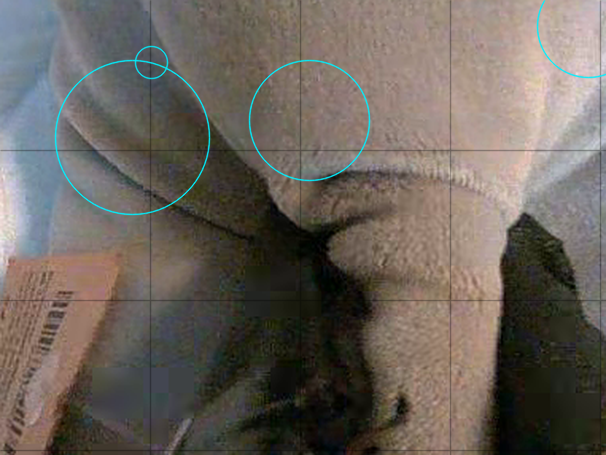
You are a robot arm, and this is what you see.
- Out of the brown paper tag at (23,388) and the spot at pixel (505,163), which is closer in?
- The spot at pixel (505,163).
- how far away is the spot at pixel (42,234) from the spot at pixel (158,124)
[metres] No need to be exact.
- 0.07 m.
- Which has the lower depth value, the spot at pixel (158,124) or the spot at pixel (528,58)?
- The spot at pixel (528,58).
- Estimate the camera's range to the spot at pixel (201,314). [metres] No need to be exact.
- 0.08 m.
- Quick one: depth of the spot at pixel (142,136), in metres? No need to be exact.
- 0.10 m.
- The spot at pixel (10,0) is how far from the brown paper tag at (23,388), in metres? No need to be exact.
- 0.10 m.
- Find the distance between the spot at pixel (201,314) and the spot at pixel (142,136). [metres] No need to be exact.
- 0.03 m.
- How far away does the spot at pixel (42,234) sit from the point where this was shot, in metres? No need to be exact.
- 0.15 m.
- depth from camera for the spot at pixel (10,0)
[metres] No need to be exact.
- 0.15 m.
